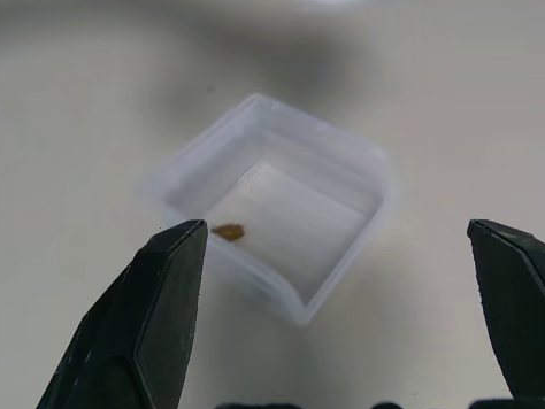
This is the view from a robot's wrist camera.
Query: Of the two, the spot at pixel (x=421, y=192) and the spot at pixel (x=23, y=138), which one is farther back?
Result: spot at pixel (x=23, y=138)
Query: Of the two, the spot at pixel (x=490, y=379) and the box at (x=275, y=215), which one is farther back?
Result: box at (x=275, y=215)
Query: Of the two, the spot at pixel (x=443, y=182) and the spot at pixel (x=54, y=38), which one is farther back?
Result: spot at pixel (x=54, y=38)
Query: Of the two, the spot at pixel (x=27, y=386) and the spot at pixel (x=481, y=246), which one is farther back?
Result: spot at pixel (x=27, y=386)
